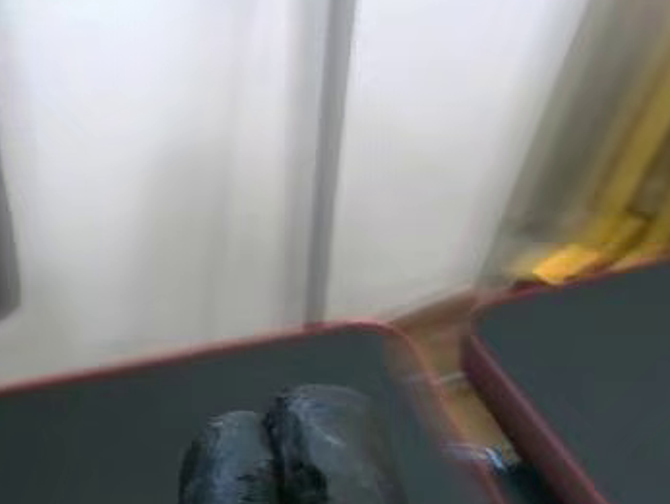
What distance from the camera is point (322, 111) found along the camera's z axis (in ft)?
2.244

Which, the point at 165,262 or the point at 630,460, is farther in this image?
the point at 165,262

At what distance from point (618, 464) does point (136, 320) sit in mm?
510

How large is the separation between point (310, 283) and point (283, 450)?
27.42 inches

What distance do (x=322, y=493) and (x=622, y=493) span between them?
50.8 cm

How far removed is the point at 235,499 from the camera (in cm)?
7.2

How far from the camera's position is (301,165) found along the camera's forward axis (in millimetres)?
857

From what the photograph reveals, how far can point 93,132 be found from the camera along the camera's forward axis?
0.681 m

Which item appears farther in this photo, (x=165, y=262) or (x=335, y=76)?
(x=165, y=262)

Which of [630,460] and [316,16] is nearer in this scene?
[630,460]

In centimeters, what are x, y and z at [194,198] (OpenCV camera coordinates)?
(-14.5, -5.5, 80.0)

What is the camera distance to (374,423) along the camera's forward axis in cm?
9.0

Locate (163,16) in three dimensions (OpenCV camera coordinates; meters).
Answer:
(-0.146, -0.200, 0.661)

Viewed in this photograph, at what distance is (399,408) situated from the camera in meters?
0.542

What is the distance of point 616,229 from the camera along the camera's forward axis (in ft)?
4.326

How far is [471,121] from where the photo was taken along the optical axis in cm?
97.3

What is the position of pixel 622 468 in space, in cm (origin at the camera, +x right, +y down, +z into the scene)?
(19.1, 14.6, 54.0)

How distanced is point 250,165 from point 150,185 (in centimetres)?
11.4

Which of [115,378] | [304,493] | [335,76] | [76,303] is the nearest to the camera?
[304,493]

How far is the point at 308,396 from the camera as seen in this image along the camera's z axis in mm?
90

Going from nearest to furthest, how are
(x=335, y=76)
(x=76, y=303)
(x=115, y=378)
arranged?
(x=115, y=378), (x=335, y=76), (x=76, y=303)

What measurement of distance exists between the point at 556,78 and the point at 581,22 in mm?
70

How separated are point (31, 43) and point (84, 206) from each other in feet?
0.576
